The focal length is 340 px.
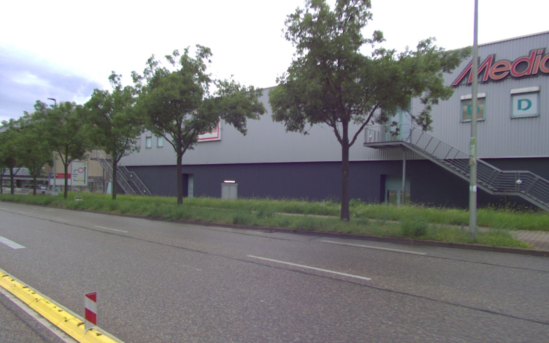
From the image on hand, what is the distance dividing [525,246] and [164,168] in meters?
40.1

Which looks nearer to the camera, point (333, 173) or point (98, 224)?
point (98, 224)

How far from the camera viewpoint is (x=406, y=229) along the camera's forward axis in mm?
10461

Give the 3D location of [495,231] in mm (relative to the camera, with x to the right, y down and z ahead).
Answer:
(6606, 1739, 10417)

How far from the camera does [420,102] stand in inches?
515

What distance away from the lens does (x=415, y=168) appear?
2436 cm

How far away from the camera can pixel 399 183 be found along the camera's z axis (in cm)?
2591

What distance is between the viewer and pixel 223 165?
120 ft

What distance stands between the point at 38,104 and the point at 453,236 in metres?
33.7

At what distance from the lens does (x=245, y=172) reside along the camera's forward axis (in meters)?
34.4

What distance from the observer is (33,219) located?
1726cm

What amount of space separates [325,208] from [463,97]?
11.8 meters

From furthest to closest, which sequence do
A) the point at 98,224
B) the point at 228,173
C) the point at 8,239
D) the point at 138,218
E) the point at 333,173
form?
the point at 228,173 → the point at 333,173 → the point at 138,218 → the point at 98,224 → the point at 8,239

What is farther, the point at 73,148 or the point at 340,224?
the point at 73,148

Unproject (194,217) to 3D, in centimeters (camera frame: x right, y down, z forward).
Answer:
(-375, 212, 1604)

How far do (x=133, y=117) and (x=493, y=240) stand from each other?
1626 centimetres

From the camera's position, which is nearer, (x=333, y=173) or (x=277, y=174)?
(x=333, y=173)

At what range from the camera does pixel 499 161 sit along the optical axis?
21.2 m

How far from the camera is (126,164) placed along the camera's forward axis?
159 feet

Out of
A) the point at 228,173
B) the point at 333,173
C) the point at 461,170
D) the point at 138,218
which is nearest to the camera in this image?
the point at 138,218

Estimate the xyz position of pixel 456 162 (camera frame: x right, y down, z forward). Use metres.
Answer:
(11.83, -0.54, 22.73)

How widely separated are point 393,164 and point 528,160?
785 centimetres

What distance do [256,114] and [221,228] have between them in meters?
8.27
